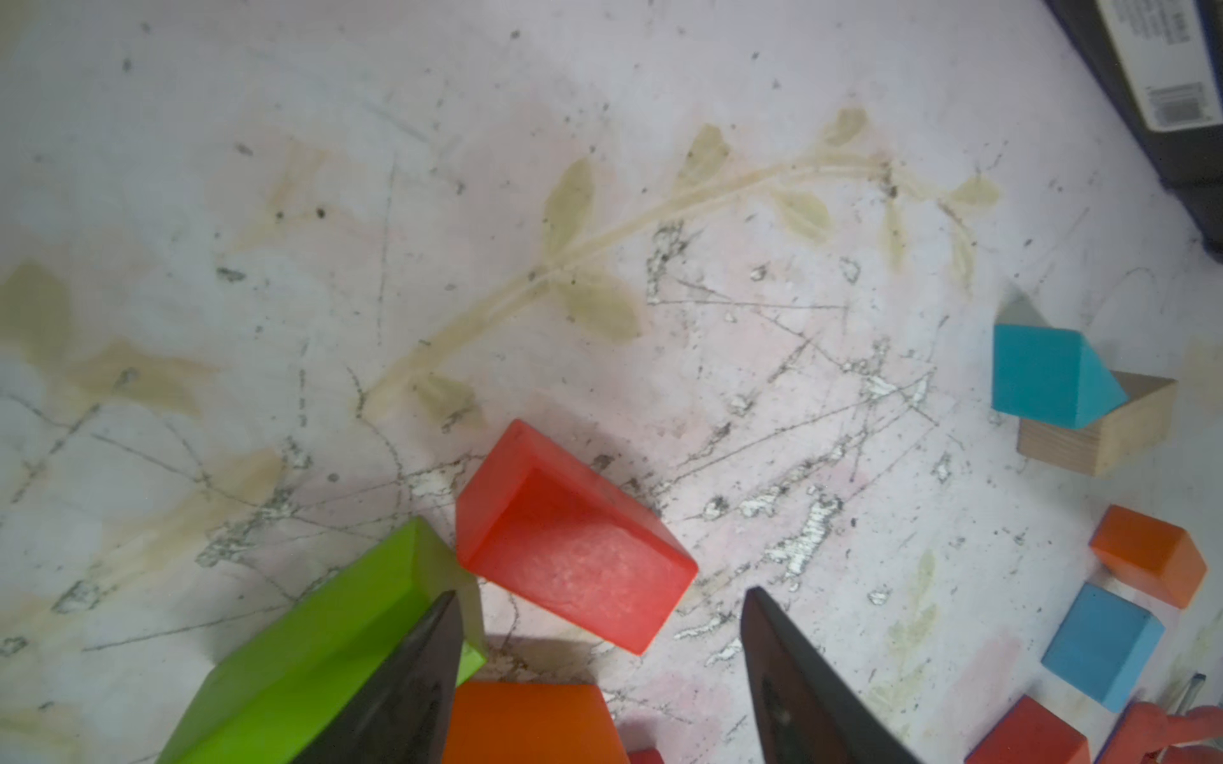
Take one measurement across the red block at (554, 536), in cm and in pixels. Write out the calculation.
Real size: about 6.6 cm
Edges: (471, 479), (669, 615)
Size in pixels = sqrt((669 - 471)^2 + (615 - 479)^2) = 240 px
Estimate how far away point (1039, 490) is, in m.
0.23
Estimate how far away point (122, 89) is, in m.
0.08
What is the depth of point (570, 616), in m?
0.11
